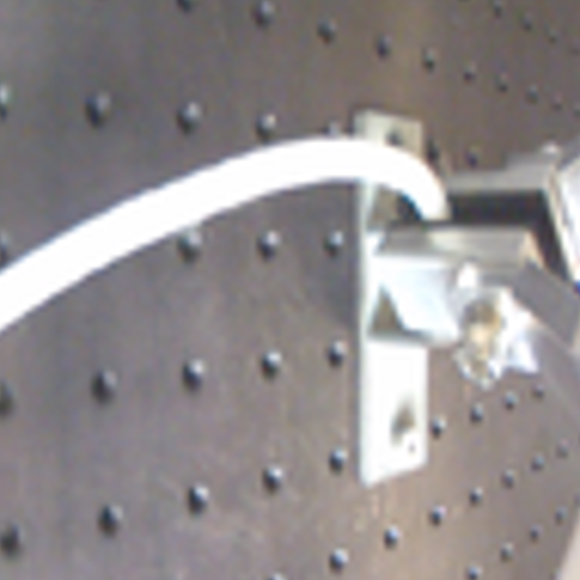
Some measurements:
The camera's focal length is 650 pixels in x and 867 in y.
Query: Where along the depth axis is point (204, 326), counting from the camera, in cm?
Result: ~16 centimetres
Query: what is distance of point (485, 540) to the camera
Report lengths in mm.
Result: ~248 millimetres
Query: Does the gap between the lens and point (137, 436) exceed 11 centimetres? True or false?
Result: true
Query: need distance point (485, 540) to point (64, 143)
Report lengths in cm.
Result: ~20 centimetres
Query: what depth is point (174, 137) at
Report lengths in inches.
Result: ~6 inches
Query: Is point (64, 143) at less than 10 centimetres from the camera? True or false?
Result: false
